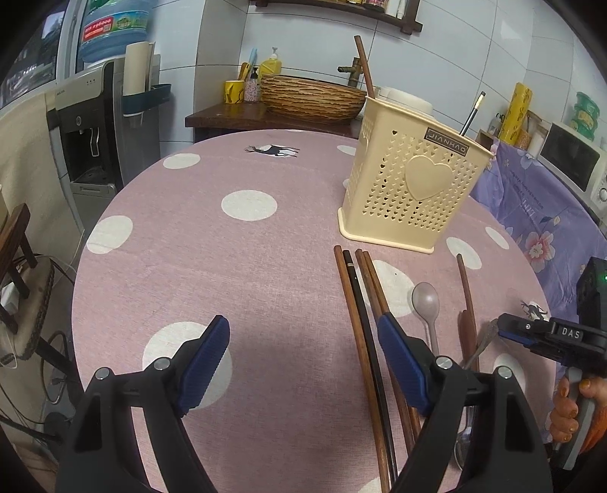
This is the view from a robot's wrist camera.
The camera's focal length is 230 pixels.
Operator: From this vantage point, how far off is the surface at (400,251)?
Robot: 270 millimetres
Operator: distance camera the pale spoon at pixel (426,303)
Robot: 203 millimetres
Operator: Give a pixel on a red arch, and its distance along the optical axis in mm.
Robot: I can't answer that: there isn't a red arch in the photo.
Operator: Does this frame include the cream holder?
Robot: yes
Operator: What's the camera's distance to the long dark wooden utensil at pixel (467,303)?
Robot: 223 millimetres
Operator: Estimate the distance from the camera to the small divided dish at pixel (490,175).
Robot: I can't tell, because I don't see any small divided dish.
